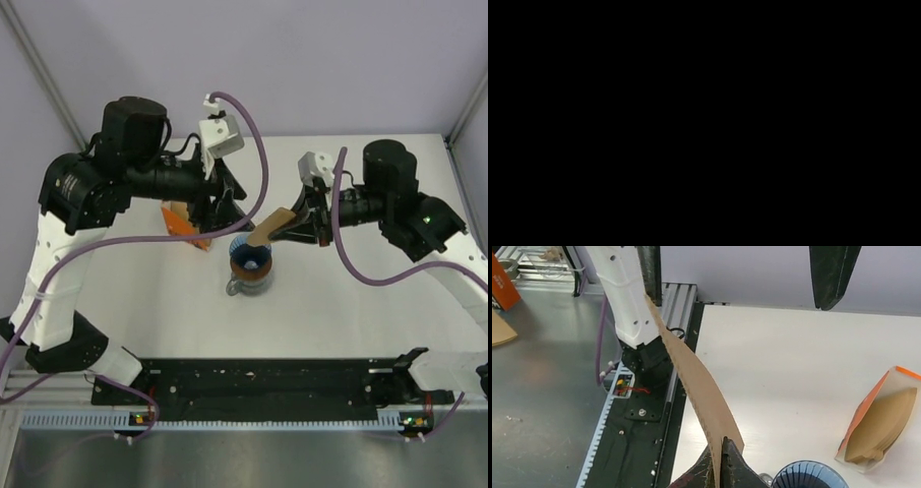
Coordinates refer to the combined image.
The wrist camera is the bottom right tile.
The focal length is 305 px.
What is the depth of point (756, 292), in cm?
79.1
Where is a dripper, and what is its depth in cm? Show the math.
Pixel: (814, 485)
Opposite edges: (770, 483), (846, 483)
Apparent size = 846 - 770 = 76 px
Actual size ≈ 8.8 cm
Distance from the camera = focal length * actual size / apparent size = 305 * 8.8 / 76 = 35.3 cm
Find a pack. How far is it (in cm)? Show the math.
Pixel: (882, 420)
Opposite edges: (851, 464), (911, 370)
Apparent size = sqrt((911 - 851)^2 + (464 - 370)^2) = 112 px
Actual size ≈ 18.2 cm
Distance from the camera = focal length * actual size / apparent size = 305 * 18.2 / 112 = 49.6 cm
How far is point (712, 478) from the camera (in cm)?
9.6
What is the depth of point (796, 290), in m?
0.775
